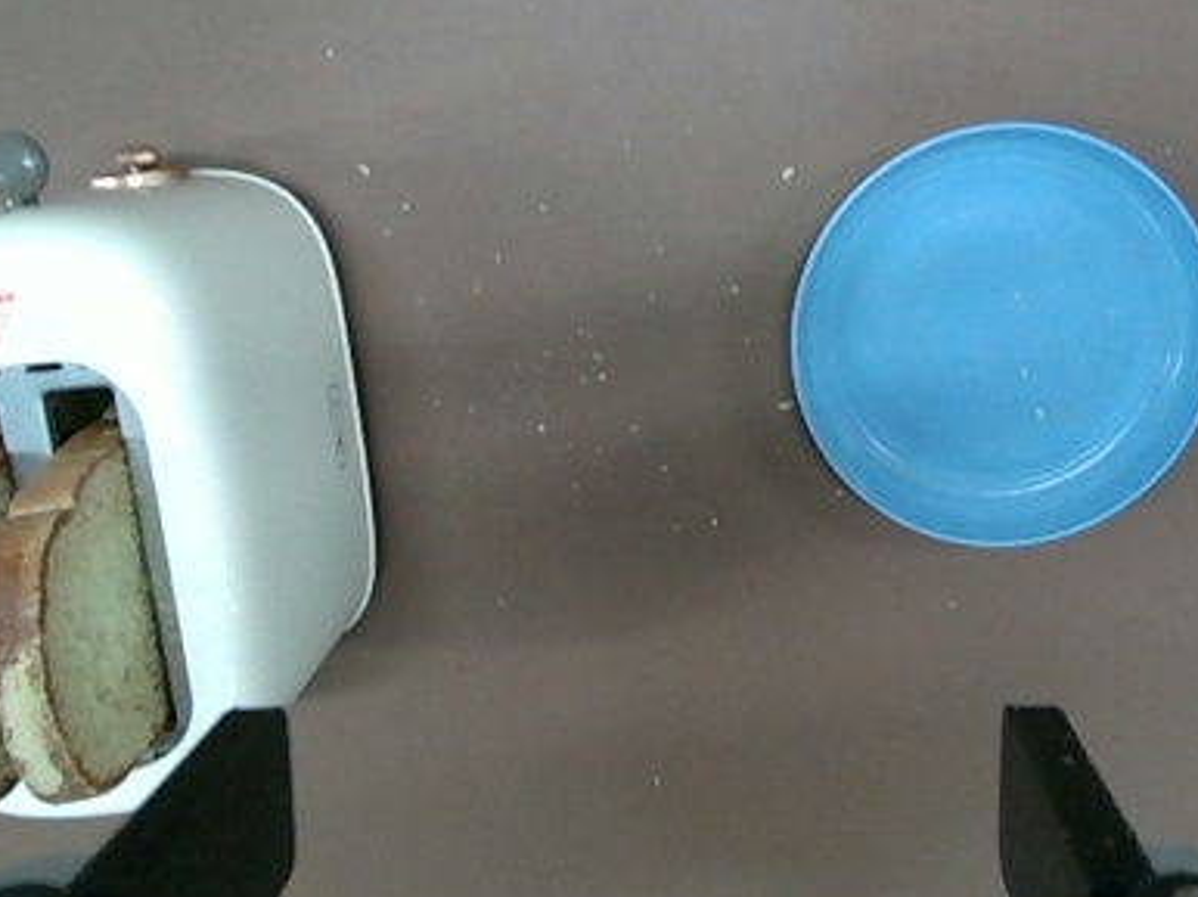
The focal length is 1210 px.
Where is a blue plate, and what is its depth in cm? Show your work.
Position in the image: (1010, 293)
Edge pixels: (1007, 125), (1007, 544)
Size in the image = 544 − 125 = 419 px
Real size ≈ 19.8 cm
Distance = focal length × real size ÷ size in the image = 1210 × 19.8 ÷ 419 = 57.2 cm
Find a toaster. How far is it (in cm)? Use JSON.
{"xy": [169, 296], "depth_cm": 40.9}
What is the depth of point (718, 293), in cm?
56.9
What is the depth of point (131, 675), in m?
0.409
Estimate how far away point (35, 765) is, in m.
0.361
